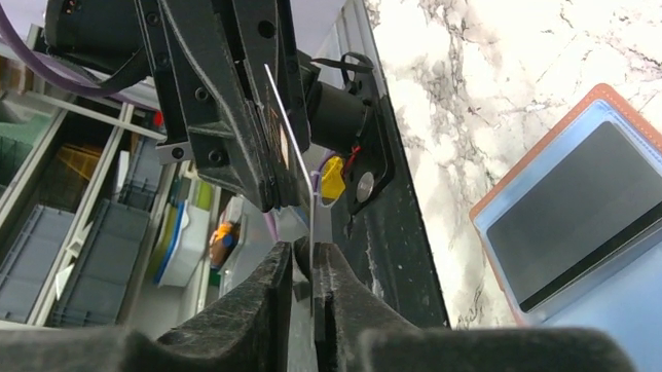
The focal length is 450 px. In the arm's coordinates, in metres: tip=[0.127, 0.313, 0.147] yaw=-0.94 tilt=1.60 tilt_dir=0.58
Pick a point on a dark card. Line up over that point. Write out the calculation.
Dark card: at (585, 214)
Where the gripper would land: (562, 327)
Offset right in the picture ≈ 0.032 m
Offset up in the picture ≈ 0.041 m
Picture right, in the arm's axes = (cos(yaw), sin(yaw)) = (cos(-0.94), sin(-0.94)) = (0.590, -0.808)
Picture up, in the arm's axes = (-sin(yaw), cos(yaw)) = (0.808, 0.590)
Move = offset right × picture right + offset up × picture up = 0.032 × (0.590, -0.808) + 0.041 × (0.808, 0.590) = (0.052, -0.002) m
Goal = tip + move = (0.127, 0.313) + (0.052, -0.002) = (0.179, 0.311) m
Distance to move = √(0.052² + (-0.002)²) = 0.052 m
Already lined up (within 0.02 m)? 0.052 ≥ 0.02, so no
